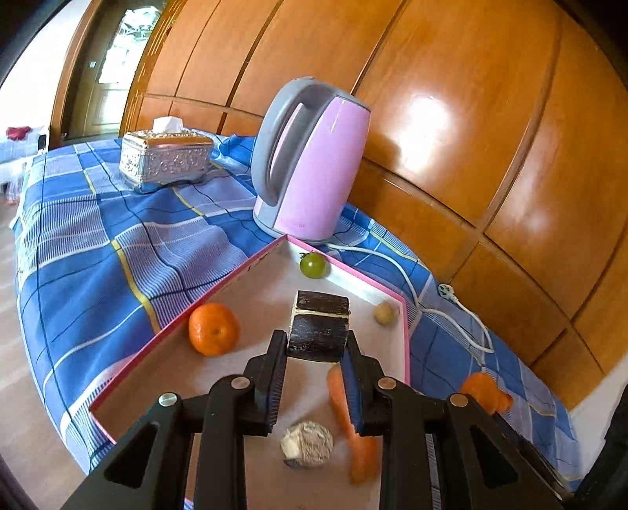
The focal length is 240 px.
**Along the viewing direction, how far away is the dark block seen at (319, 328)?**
4.2 inches.

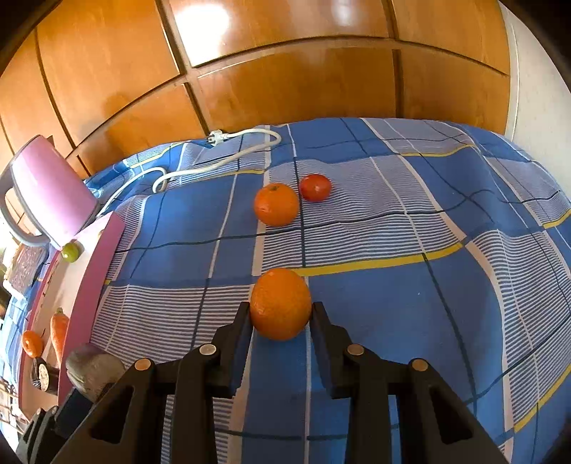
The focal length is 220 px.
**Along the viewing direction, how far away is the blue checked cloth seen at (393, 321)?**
4.6 inches.

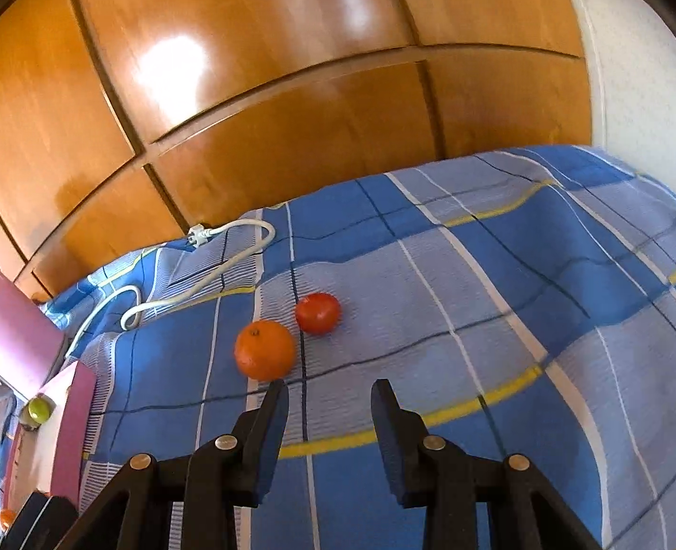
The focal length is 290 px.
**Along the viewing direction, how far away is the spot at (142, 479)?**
1.9 inches.

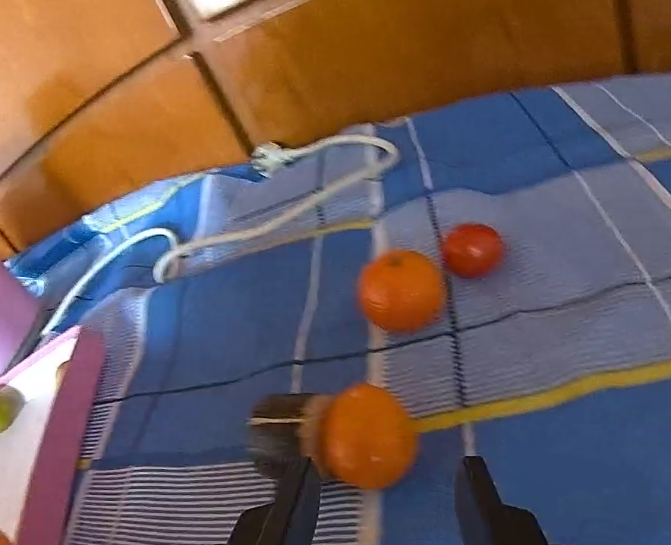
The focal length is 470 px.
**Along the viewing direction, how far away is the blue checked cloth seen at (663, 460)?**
4.6 inches.

